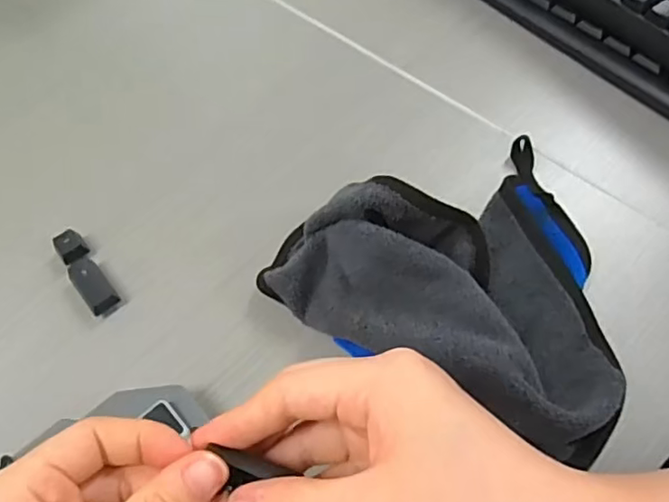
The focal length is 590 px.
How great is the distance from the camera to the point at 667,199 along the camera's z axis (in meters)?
0.37

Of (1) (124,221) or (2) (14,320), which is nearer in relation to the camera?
(2) (14,320)

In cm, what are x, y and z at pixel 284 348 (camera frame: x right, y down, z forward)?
(-2.7, 5.2, 31.8)

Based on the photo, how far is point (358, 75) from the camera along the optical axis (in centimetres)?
43.5

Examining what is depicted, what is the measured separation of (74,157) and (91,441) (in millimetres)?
271

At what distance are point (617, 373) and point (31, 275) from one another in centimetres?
33.3

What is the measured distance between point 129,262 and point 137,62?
19.3cm

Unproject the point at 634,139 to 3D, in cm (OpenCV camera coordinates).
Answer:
(20.0, -7.4, 39.2)

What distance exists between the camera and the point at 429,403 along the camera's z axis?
0.17 m

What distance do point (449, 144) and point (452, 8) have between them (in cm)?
14.1

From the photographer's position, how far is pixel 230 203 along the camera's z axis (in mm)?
384

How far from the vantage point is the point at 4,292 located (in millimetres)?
351

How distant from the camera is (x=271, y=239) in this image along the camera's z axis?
0.37m

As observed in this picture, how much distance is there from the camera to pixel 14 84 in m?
0.45

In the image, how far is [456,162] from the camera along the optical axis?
1.268ft

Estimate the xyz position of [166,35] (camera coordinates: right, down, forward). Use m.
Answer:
(-0.138, -0.176, 0.483)

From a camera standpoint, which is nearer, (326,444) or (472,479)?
(472,479)

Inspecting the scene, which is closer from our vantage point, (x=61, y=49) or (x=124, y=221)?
(x=124, y=221)

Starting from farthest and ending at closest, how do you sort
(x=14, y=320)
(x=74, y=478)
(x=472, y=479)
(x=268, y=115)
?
(x=268, y=115)
(x=14, y=320)
(x=74, y=478)
(x=472, y=479)

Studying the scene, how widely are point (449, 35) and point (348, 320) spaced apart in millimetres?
264

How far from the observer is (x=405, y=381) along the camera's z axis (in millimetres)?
174

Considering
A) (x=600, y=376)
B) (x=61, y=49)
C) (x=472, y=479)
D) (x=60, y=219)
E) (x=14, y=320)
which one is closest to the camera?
(x=472, y=479)

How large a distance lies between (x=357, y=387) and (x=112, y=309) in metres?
0.21
